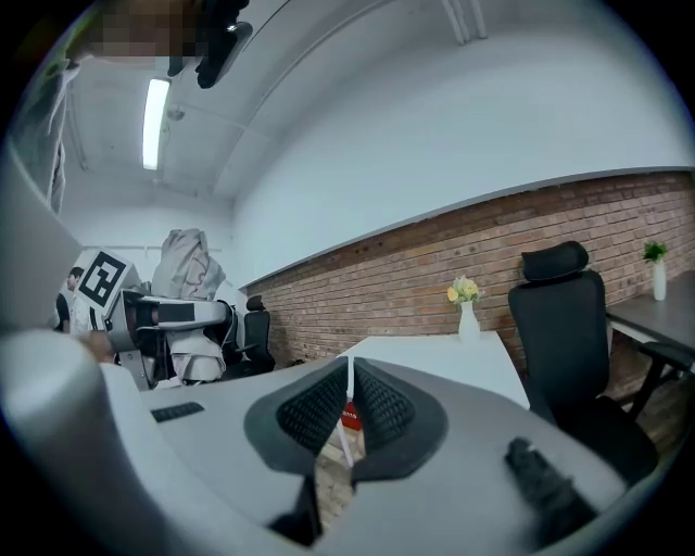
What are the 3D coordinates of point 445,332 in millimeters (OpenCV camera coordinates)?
(561, 322, 849)

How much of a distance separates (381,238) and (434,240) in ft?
1.146

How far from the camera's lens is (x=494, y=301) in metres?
0.694

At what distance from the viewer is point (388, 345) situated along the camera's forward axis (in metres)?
0.917

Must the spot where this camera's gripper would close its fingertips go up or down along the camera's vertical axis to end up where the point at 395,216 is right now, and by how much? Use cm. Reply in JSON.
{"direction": "up", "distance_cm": 39.6}

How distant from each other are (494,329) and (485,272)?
12.43 inches

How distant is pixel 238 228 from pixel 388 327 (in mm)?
2849

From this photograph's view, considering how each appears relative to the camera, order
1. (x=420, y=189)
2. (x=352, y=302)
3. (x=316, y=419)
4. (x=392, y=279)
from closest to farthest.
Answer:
(x=316, y=419), (x=420, y=189), (x=392, y=279), (x=352, y=302)

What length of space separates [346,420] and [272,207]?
2.236 metres

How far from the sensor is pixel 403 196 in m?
0.840

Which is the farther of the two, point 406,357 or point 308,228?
point 308,228

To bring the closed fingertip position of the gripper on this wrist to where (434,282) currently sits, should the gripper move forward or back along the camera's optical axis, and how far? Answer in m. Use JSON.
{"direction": "forward", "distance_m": 0.782}

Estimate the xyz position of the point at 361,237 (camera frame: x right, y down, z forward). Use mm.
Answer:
(77, -263, 1050)

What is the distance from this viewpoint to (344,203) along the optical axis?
3.557ft

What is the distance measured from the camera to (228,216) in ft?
8.730

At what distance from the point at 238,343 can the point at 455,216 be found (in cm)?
322.1

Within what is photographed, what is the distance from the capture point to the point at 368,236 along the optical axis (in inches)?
41.09

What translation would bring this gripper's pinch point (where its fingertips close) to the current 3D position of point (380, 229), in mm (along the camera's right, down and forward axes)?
(196, -343, 854)

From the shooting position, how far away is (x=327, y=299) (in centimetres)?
140.9

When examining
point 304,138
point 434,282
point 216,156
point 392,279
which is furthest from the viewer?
point 216,156

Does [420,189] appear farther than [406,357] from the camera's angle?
Yes

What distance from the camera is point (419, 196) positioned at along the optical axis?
786mm

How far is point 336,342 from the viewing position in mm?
1364

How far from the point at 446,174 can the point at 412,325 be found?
2.908 ft

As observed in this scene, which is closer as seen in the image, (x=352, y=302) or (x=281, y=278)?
(x=352, y=302)

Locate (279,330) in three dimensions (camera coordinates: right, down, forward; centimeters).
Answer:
(-89.1, 68.0, 195.3)

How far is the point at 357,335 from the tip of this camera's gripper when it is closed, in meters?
1.189
